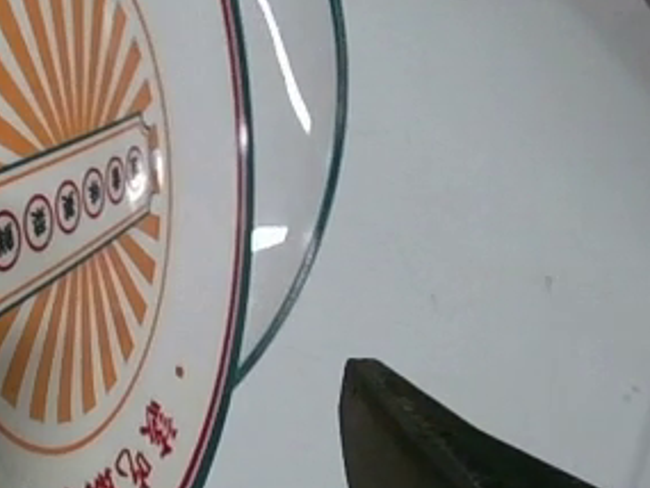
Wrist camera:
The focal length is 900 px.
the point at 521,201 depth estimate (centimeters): 46.9
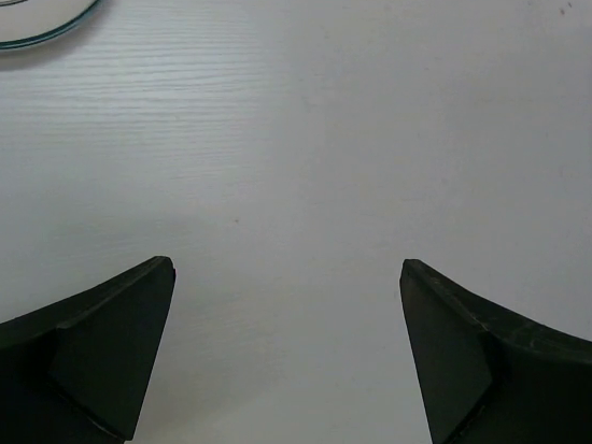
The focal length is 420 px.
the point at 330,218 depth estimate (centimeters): 36.4
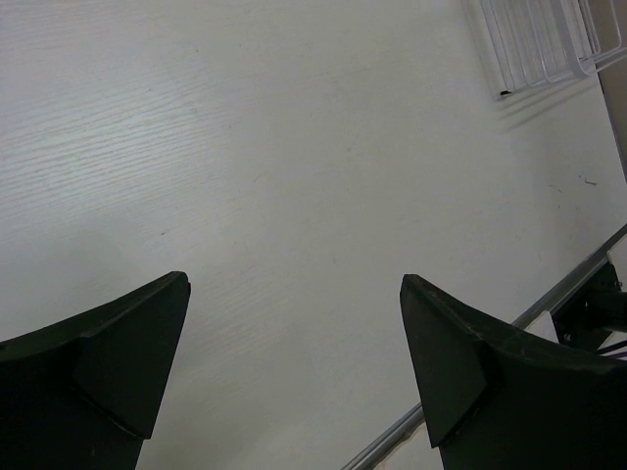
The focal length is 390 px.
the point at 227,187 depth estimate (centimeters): 35.5
